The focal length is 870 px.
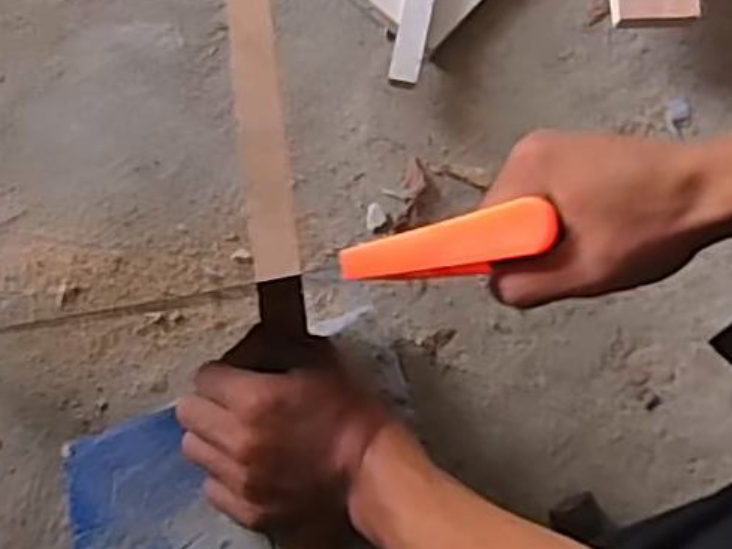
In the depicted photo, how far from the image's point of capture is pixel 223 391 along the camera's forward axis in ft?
1.510

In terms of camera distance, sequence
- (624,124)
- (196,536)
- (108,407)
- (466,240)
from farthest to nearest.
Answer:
1. (624,124)
2. (108,407)
3. (196,536)
4. (466,240)

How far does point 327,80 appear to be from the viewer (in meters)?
0.630

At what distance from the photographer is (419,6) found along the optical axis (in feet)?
2.012

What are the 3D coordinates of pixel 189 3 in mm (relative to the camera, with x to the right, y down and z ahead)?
(-132, -203, 626)

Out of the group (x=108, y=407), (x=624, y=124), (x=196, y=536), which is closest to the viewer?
(x=196, y=536)

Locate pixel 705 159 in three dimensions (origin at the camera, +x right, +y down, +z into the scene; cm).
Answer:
(13.8, -4.8, 36.3)

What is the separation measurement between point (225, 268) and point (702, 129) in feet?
1.172

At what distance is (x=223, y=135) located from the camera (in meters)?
0.613

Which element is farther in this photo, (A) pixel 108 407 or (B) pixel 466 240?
(A) pixel 108 407

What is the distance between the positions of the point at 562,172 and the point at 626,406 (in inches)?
11.30

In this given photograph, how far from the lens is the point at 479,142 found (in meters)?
0.628

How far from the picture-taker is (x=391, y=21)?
622mm

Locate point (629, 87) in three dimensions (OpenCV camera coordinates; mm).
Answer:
(193, -140, 645)

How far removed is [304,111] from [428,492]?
1.050 ft

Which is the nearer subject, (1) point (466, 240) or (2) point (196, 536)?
(1) point (466, 240)

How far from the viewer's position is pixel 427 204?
0.614 meters

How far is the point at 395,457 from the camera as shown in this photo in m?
0.426

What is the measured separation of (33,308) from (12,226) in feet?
0.197

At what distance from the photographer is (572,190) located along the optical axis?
1.192 feet

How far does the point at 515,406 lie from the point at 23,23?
0.443 m

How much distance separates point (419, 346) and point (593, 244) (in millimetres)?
259
